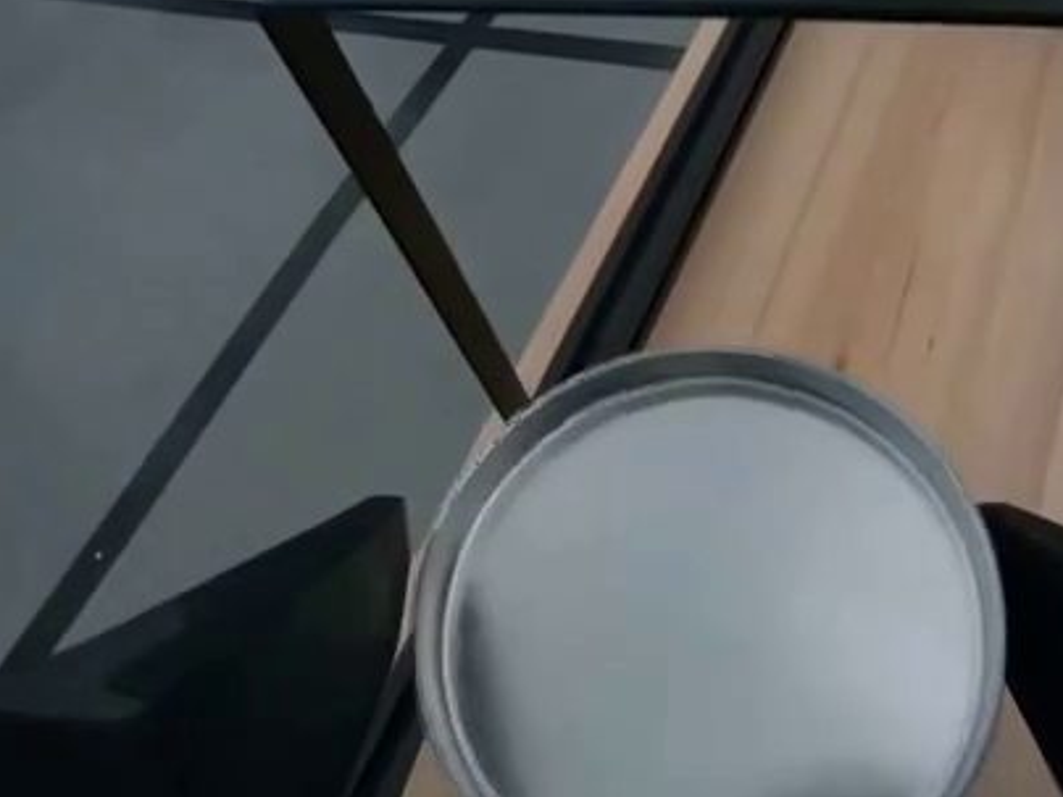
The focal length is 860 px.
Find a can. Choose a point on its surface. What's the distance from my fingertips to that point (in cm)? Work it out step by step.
Where the fingertips would meet: at (711, 550), depth ≈ 11.0 cm
Can: at (711, 619), depth ≈ 9.0 cm
Forward = object depth - fingertip depth = 9.0 - 11.0 = -2.0 cm
Right of the fingertips ≈ -0.2 cm
Down from the fingertips ≈ 0.4 cm
Straight-line distance = √(forward² + right² + down²) = √((-2.0)² + (-0.2)² + 0.4²) = 2.0 cm
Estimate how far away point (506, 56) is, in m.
1.838
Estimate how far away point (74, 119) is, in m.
2.039
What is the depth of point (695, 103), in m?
0.324
